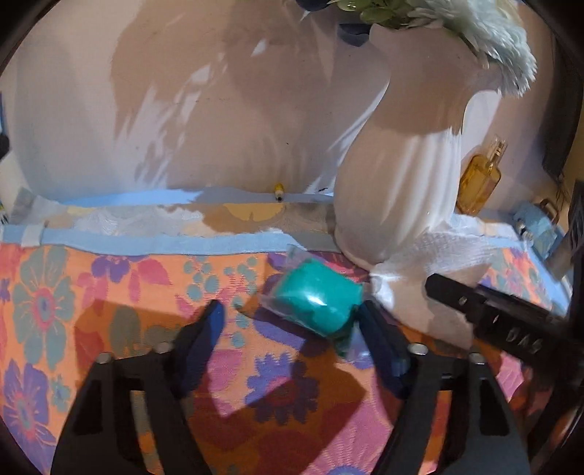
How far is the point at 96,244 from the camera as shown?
138 millimetres

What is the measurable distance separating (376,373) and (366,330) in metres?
0.04

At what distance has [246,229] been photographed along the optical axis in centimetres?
18.3

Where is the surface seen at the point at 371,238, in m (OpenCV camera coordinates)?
(0.052, -0.004, 0.139)

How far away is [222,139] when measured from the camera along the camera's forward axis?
0.621 feet

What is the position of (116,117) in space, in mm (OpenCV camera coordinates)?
(-167, -122, 142)

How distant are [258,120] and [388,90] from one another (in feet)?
0.39

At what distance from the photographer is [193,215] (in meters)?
0.18

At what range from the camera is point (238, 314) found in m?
0.13

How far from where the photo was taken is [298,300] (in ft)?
0.36

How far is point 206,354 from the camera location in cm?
8.0

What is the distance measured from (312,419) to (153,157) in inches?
9.98

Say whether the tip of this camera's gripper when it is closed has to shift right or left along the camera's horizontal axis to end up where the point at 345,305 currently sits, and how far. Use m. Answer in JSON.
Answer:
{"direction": "right", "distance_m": 0.029}

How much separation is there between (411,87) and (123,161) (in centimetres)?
25.9

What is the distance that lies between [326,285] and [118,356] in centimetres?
13.3

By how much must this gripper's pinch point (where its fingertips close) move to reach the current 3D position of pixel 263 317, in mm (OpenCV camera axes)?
(-16, 10, 1)

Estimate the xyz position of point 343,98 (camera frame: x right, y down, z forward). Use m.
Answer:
(0.049, -0.134, 0.172)

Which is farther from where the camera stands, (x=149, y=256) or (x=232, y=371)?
(x=149, y=256)

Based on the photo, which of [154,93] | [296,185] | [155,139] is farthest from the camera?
[296,185]

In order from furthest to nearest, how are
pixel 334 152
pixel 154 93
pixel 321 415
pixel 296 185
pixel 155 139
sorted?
pixel 296 185
pixel 334 152
pixel 155 139
pixel 154 93
pixel 321 415

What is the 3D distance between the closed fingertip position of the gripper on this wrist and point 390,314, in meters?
0.07

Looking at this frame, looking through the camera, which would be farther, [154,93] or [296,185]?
[296,185]

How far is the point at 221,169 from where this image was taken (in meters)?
0.21

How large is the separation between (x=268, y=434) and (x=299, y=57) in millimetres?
261

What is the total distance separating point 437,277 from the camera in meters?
0.12

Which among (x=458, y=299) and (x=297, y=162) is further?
(x=297, y=162)

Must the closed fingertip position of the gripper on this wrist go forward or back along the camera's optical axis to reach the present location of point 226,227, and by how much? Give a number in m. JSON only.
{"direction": "forward", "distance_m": 0.050}
